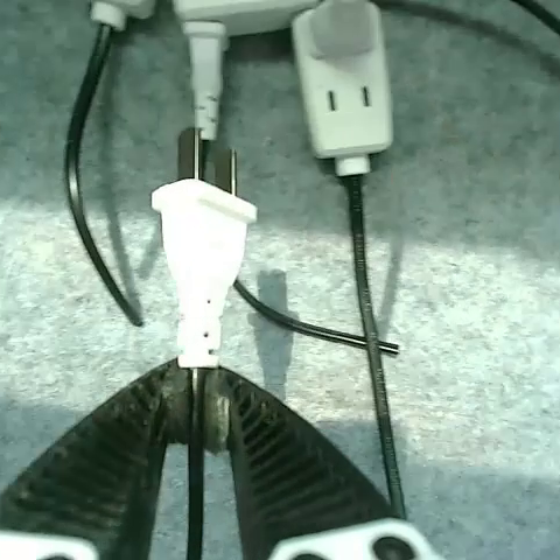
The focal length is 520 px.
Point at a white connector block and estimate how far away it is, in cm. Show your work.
Position in the image: (345, 90)
Endpoints: (301, 86), (387, 74)
Apparent size = √((387 - 301)² + (86 - 74)²) = 87 px
Real size ≈ 3.0 cm
Depth = focal length × real size / apparent size = 520 × 3.0 / 87 = 17.9 cm
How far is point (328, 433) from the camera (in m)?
0.22
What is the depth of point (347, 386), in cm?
22.0
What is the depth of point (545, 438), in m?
0.22
